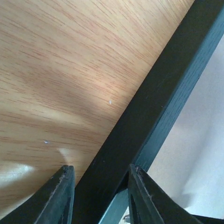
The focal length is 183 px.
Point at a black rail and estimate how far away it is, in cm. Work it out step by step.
Pixel: (157, 93)
Edge pixels: (133, 96), (174, 122)
Size in pixels = √((174 − 133)² + (122 − 96)²) = 49 px
Real size ≈ 3.0 cm
Depth = focal length × real size / size in pixels = 183 × 3.0 / 49 = 11.2 cm
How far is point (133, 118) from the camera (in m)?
0.108
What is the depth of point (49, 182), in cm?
7.2
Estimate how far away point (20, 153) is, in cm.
8.0
